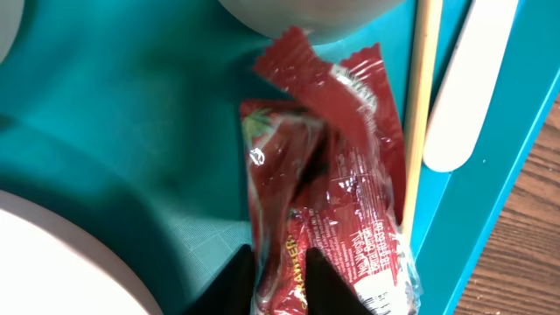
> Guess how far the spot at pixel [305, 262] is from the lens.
About 86 millimeters
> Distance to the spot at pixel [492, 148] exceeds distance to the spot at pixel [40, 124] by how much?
About 22 millimeters
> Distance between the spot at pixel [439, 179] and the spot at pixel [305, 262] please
About 77 millimeters
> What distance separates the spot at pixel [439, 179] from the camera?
About 124 millimeters
